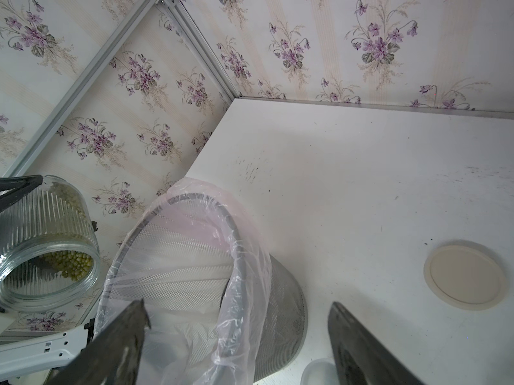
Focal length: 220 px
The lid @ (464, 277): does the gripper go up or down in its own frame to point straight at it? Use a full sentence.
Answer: In the tool frame, the vertical direction toward the lid @ (464, 277) is down.
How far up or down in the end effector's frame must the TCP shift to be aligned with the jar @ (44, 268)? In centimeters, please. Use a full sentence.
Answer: The up/down offset of the jar @ (44, 268) from the tool axis, in the end effector's frame, is 6.8 cm down.
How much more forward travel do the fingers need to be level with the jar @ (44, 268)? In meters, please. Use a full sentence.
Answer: The along-axis distance from the fingertips to the jar @ (44, 268) works out to 0.092 m.
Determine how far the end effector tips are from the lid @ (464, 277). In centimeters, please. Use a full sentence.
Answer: The gap between the jaw tips and the lid @ (464, 277) is about 40.2 cm.
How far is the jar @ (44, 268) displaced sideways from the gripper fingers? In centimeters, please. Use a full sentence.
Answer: Measured sideways from the fingers, the position of the jar @ (44, 268) is 18.6 cm left.
